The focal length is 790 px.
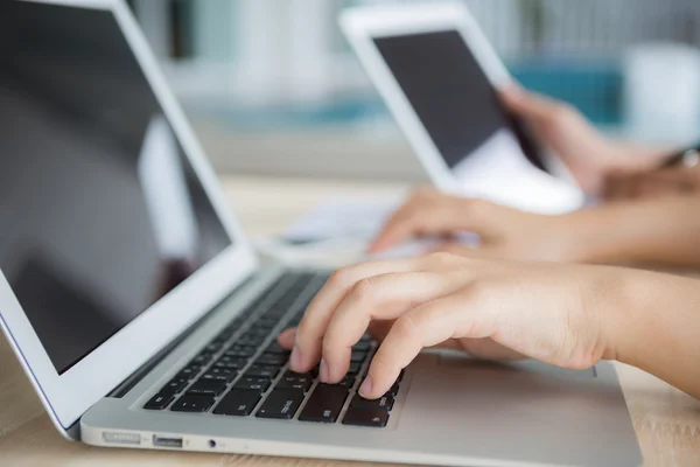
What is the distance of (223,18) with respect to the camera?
14.6 feet

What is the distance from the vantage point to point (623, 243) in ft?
2.85

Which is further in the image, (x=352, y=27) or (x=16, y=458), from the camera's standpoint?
(x=352, y=27)

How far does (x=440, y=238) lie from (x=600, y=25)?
4661mm

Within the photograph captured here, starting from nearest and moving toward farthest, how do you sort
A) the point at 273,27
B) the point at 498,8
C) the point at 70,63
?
the point at 70,63, the point at 273,27, the point at 498,8

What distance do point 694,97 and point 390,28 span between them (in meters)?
2.39

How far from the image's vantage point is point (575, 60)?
5.21 meters

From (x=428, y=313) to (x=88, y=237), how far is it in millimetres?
280

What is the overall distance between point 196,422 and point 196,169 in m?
0.45

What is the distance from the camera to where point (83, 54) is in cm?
73

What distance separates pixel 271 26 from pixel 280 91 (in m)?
0.33

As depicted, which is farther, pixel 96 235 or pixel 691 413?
pixel 96 235

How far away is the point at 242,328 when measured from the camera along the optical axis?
2.20 ft

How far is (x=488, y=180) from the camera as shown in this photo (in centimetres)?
117

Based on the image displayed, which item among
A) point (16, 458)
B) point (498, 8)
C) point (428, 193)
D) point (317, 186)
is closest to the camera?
point (16, 458)

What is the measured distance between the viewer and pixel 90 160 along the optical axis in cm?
66

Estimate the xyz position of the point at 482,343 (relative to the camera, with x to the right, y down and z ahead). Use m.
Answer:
(0.10, 0.08, 0.58)

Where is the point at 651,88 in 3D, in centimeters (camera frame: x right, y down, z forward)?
(127, -61, 331)

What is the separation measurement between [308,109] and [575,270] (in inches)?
147

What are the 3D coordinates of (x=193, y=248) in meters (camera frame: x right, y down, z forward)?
(-0.16, 0.01, 0.78)

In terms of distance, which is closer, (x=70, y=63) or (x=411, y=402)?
(x=411, y=402)

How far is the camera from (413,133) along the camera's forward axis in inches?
41.2

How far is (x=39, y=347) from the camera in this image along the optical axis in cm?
49
